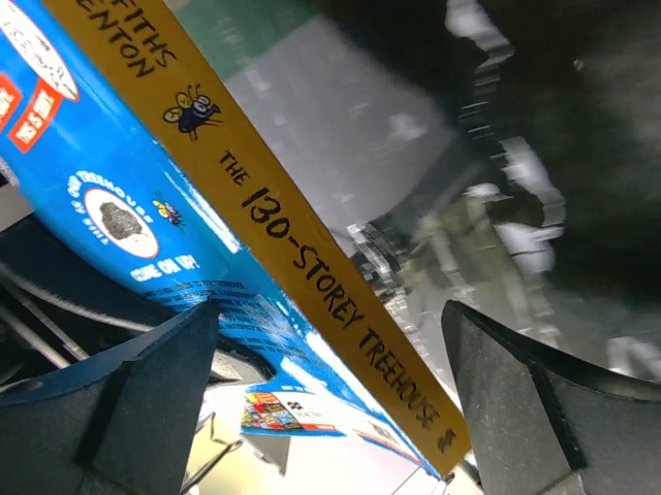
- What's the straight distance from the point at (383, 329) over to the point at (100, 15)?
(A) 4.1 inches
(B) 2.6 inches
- (A)
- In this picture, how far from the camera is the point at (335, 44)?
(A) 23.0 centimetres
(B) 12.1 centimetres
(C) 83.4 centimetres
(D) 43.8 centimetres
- (B)
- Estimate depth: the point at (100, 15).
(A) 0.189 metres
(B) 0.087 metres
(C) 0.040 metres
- (B)
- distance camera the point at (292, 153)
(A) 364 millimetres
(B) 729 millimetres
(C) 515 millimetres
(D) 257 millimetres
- (D)
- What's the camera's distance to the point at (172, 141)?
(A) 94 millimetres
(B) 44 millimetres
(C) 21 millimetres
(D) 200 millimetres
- (A)
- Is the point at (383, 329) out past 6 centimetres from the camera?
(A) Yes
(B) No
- (A)
